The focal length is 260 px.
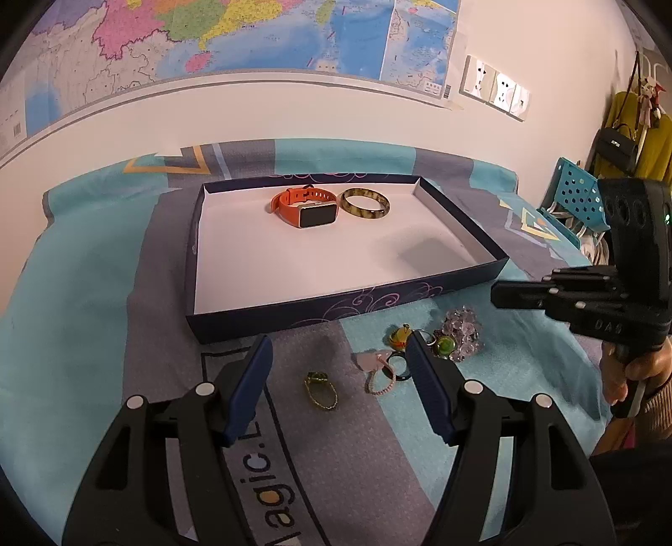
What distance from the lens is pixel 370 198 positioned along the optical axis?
33.4cm

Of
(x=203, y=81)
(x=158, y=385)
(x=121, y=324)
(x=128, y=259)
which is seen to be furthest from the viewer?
(x=203, y=81)

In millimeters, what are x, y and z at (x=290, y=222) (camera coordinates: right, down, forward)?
(-49, -50, 260)

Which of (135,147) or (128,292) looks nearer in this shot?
(128,292)

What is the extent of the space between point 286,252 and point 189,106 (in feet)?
0.90

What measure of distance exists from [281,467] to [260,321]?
92mm

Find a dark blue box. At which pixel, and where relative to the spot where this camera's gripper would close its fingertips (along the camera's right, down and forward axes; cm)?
(348, 304), offset (0.7, -1.2, 4.7)

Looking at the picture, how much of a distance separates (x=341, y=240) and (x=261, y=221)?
87 mm

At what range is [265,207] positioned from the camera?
0.925 feet

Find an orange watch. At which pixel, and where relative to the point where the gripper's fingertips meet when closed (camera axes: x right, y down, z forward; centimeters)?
[304, 206], offset (-3.3, -9.8, 11.7)

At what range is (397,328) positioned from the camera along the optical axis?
186mm

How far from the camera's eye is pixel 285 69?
28.1 cm

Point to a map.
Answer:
[209,38]

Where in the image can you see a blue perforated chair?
(578, 197)

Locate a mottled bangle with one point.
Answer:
(364,204)

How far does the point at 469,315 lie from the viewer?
7.42 inches

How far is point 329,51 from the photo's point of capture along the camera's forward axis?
277 millimetres

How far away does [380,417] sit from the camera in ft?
0.46

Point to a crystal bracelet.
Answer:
[462,331]

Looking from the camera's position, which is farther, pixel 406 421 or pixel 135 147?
pixel 135 147

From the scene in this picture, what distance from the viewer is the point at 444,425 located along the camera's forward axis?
2.61 inches

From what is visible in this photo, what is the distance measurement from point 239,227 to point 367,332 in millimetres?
166

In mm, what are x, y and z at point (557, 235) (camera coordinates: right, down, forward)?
(459, -74, 390)
